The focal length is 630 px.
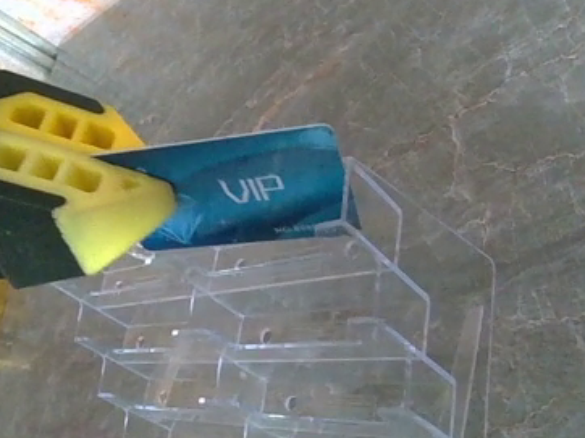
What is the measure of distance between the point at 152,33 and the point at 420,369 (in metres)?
0.480

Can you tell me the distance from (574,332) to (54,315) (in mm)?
434

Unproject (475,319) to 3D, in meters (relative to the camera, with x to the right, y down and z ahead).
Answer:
(0.075, 0.041, 0.258)

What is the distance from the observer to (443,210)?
0.961ft

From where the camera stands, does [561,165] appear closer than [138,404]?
Yes

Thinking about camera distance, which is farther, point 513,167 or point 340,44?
point 340,44

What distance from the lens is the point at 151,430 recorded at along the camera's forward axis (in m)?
0.379

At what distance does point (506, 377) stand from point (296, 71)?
25.6 cm

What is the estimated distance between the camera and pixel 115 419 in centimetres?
41.1

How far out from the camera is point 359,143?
35.1 cm

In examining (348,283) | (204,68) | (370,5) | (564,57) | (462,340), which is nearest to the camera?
(462,340)

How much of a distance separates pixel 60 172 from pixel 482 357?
17.2cm

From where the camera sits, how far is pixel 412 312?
28.2 centimetres

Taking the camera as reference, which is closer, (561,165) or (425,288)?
(561,165)

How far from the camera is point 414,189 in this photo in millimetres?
310

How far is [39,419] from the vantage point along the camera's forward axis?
0.481 meters

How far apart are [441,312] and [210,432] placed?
0.150 metres

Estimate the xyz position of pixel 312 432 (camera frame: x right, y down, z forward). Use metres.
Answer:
(0.009, 0.100, 0.293)

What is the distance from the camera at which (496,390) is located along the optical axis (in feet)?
0.788

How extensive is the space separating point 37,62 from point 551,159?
79.5 cm

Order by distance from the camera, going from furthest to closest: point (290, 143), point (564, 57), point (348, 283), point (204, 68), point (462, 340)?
point (204, 68)
point (348, 283)
point (564, 57)
point (462, 340)
point (290, 143)

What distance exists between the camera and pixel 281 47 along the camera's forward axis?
17.64 inches

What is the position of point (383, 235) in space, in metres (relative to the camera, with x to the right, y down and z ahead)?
(0.045, 0.008, 0.311)
